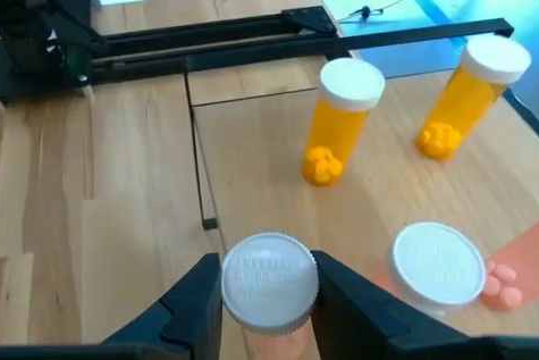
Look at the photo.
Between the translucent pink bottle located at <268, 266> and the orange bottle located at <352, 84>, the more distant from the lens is the orange bottle.
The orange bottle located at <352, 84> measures 22mm across.
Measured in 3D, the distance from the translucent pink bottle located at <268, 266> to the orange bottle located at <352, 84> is 91mm.
